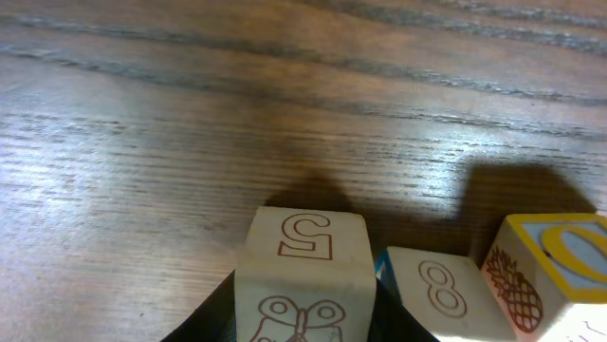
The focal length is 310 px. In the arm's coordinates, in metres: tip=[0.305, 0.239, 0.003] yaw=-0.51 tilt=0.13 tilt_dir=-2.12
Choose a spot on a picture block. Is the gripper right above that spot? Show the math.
Picture block: at (304, 290)
Going straight down, the gripper lands at: (300, 255)
Offset right in the image ≈ 0.001 m
Offset up in the image ≈ 0.020 m (measured in the arm's xy plane; from this camera angle, the point appears below the landing spot)
Image right, in the arm's axes = (cos(yaw), sin(yaw)) = (cos(-0.51), sin(-0.51)) = (0.873, -0.488)
Image up, in the arm's axes = (-sin(yaw), cos(yaw)) = (0.488, 0.873)
Move = offset right * image right + offset up * image up = 0.001 * (0.873, -0.488) + 0.020 * (0.488, 0.873) = (0.011, 0.017) m
New position = tip + move = (0.305, 0.239) + (0.011, 0.017) = (0.316, 0.256) m
Length of the move = sqrt(0.011^2 + 0.017^2) = 0.02025 m
Lined up (within 0.02 m)? 0.02025 >= 0.02, so no
